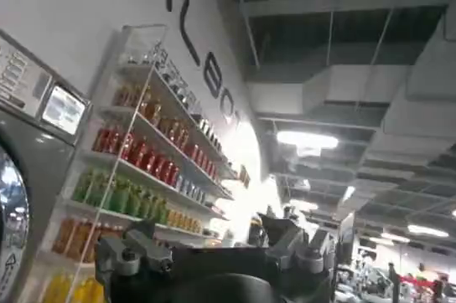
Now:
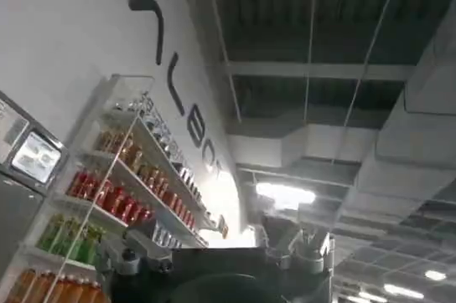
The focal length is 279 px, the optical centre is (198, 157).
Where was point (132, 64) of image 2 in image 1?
[142, 13]
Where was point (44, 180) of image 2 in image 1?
[72, 132]
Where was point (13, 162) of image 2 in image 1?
[43, 116]
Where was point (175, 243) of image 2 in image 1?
[198, 193]
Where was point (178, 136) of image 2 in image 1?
[194, 86]
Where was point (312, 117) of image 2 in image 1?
[336, 57]
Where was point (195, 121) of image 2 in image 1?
[211, 70]
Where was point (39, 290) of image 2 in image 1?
[80, 237]
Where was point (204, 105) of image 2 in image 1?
[219, 52]
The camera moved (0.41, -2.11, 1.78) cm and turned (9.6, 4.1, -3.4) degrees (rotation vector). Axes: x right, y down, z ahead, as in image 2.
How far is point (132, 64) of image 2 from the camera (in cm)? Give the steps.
Same point in image 1: (142, 13)
Lens distortion: small
Corrected for the turn = (142, 13) rotated by (-9.6, -4.1, 3.4) degrees = (132, 63)
Disparity in y = 63 − 64 = -1 px, too small to triangulate
Estimated depth ≈ 228.7 cm
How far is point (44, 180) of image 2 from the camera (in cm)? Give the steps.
Same point in image 1: (72, 132)
Lens distortion: small
Corrected for the turn = (72, 132) rotated by (-9.6, -4.1, 3.4) degrees = (48, 171)
Disparity in y = 171 − 180 = -9 px, too small to triangulate
Estimated depth ≈ 62.0 cm
